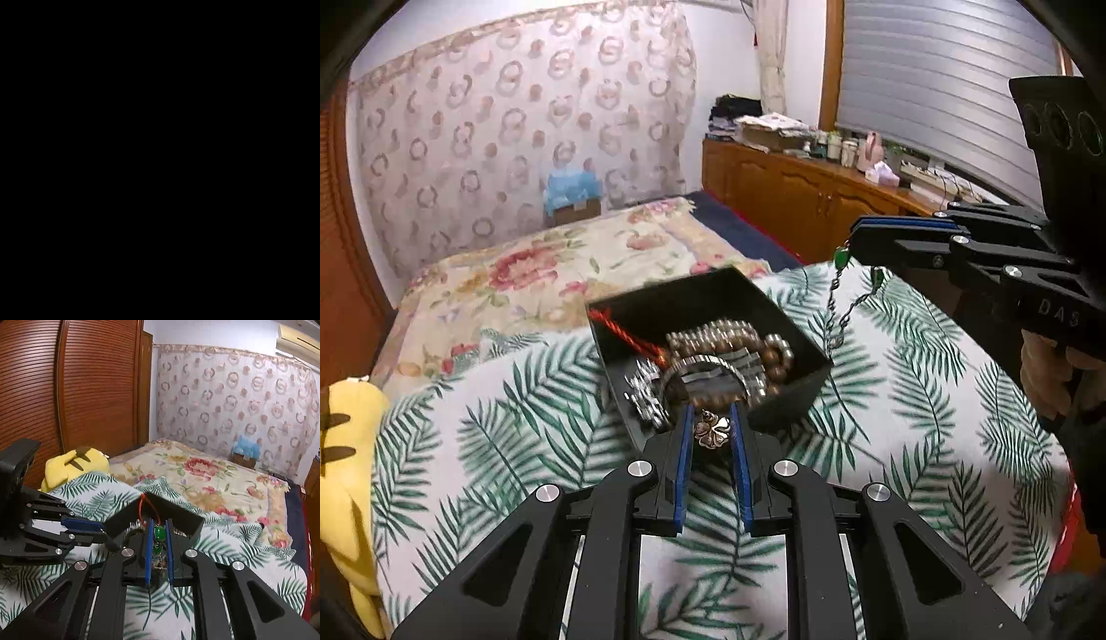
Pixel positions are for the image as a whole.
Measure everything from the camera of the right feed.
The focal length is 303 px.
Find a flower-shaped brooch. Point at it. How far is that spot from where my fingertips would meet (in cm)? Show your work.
Where the fingertips would meet: at (711, 414), depth ≈ 13.1 cm
Flower-shaped brooch: at (711, 430), depth ≈ 12.2 cm
Forward = object depth - fingertip depth = 12.2 - 13.1 = -0.9 cm
Right of the fingertips ≈ 0.0 cm
Down from the fingertips ≈ 0.5 cm
Distance = √(forward² + right² + down²) = √((-0.9)² + 0.0² + 0.5²) = 1.0 cm
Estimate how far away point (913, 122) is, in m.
1.051
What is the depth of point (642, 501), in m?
0.069
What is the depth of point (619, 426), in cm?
20.1
